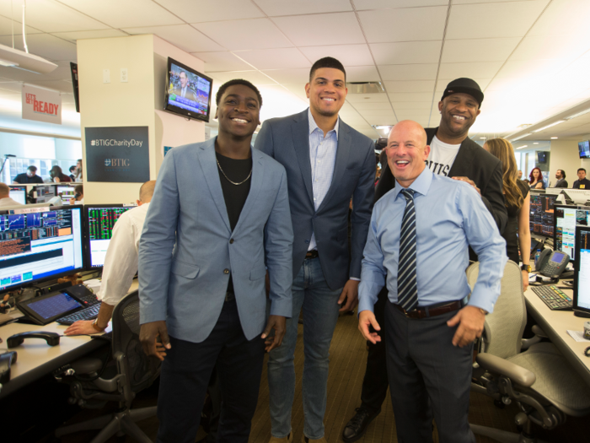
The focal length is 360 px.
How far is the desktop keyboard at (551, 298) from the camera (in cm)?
229.7
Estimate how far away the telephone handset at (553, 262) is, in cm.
280.9
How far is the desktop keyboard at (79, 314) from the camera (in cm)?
188.8
